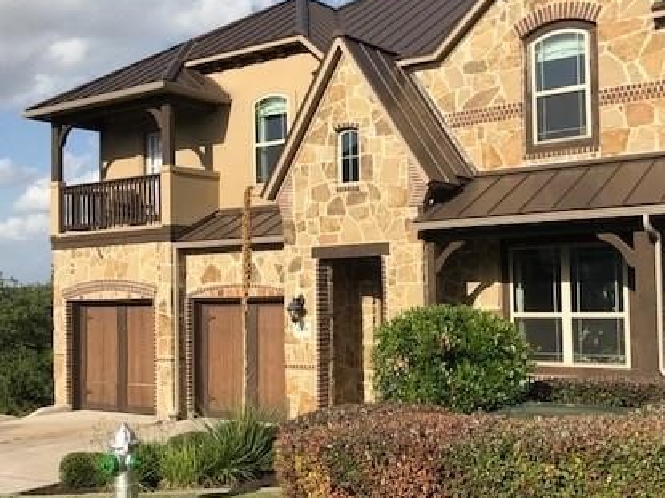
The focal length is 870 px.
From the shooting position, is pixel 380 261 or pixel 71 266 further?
pixel 71 266

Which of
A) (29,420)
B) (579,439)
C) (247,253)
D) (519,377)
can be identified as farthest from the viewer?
(29,420)

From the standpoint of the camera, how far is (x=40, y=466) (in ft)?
41.3

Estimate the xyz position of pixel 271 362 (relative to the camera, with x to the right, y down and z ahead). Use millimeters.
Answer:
(-1153, 2169, 16657)

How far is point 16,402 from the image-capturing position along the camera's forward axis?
76.1 ft

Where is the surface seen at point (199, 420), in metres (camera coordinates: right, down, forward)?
(-2.57, 3.32, 17.02)

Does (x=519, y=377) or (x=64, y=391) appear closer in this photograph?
(x=519, y=377)

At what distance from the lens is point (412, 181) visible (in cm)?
1350

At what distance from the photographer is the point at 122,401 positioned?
1895 cm

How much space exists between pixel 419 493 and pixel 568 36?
9858 mm

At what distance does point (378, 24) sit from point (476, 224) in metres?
7.78

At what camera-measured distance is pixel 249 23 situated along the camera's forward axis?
20319 mm

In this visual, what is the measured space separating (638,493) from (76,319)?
668 inches

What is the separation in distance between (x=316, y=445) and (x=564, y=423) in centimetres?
173

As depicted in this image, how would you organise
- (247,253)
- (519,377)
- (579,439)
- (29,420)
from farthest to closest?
(29,420), (247,253), (519,377), (579,439)

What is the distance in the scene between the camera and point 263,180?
18.1 m

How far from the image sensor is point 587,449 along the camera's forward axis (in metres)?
4.96

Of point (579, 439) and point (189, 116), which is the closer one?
point (579, 439)

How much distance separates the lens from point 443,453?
5.46 metres

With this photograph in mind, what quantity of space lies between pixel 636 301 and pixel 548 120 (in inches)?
142

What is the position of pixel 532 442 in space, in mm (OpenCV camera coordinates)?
(1209, 1172, 5160)

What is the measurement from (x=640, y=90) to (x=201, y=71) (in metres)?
9.96

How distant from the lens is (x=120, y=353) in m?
19.1
